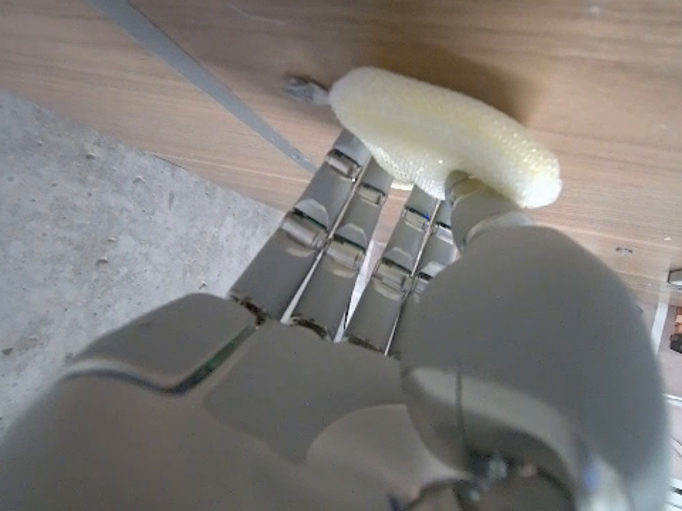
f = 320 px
- What is the range offset of point (245, 198) behind point (222, 83)?
- about 0.39 metres
- Depth-wise, which is further back, point (313, 314) or point (80, 169)?
- point (80, 169)
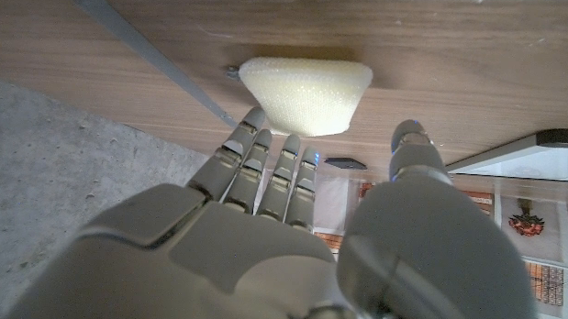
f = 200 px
- What is the range offset of point (121, 146) behind point (232, 110)?
- about 0.14 metres
- Depth-wise, which is further back, point (476, 168) or the board at (518, 152)?
- point (476, 168)
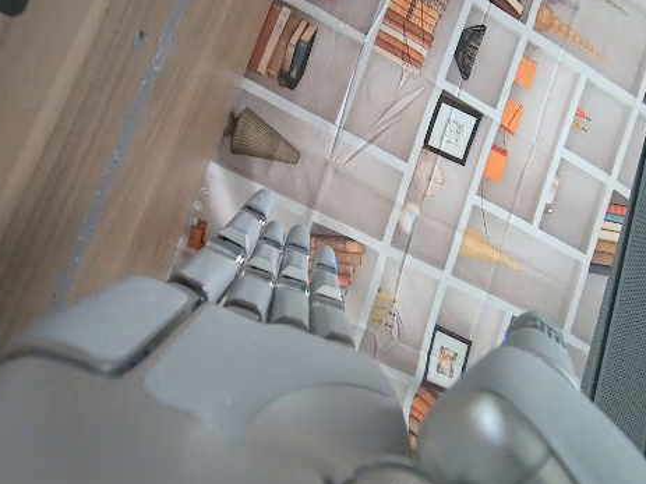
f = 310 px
- What is the range offset of point (283, 70) behind the bench at (21, 172)?
- about 0.40 metres
